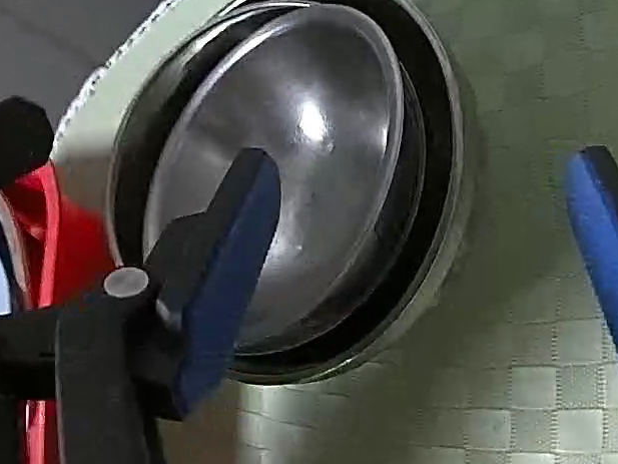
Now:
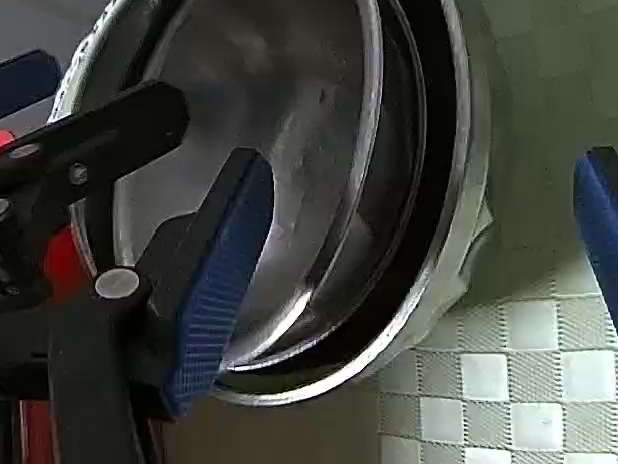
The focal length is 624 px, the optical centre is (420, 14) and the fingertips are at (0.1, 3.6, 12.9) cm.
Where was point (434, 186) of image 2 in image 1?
[428, 217]
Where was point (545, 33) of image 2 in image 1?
[513, 112]
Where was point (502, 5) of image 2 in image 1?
[483, 84]
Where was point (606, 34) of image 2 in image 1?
[564, 117]
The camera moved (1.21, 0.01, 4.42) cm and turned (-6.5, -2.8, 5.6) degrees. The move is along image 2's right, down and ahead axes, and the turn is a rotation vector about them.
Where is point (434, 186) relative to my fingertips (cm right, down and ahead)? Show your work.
In image 1: (428, 217)
Lens distortion: too large to triangulate
Estimated depth ≈ 13.1 cm
Right of the camera = (x - centre x) * depth / focal length = (434 - 420) * 13.1 / 624 = 0.3 cm
Down from the camera = (y - centre y) * depth / focal length = (186 - 14) * 13.1 / 624 = 3.6 cm
Offset = (right, down, depth) - fingertips = (0.3, 3.6, 13.1) - (0.1, 3.6, 12.9) = (0.2, 0.0, 0.2) cm
Between the fingers? yes
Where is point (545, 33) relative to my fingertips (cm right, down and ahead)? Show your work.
In image 1: (513, 112)
Lens distortion: small
Without the rotation = (513, 112) rotated by (6.5, 2.8, -5.6) degrees = (549, 30)
Parallax in x = 549 - 545 = 4 px, too small to triangulate
Estimated depth ≈ 18.9 cm
Right of the camera = (x - centre x) * depth / focal length = (545 - 420) * 18.9 / 624 = 3.8 cm
Down from the camera = (y - centre y) * depth / focal length = (33 - 14) * 18.9 / 624 = 0.6 cm
Offset = (right, down, depth) - fingertips = (3.8, 0.6, 18.9) - (0.1, 3.6, 12.9) = (3.7, -3.0, 6.0) cm
Between the fingers? no
